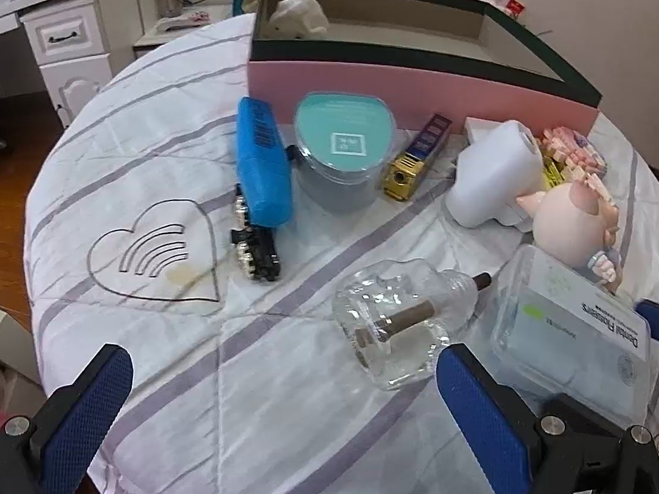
<question>the teal round box seen at (344, 132), width
Use millimeters.</question>
<answer>44 mm</answer>
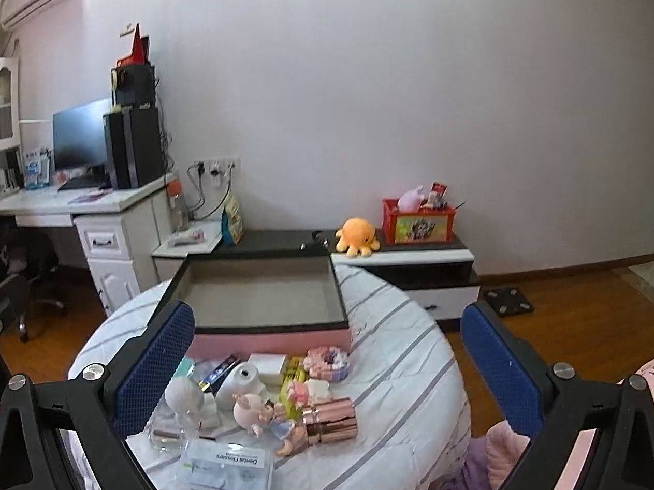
<question>the orange plush seen at (355, 236), width
Use millimeters.</question>
<answer>167 mm</answer>
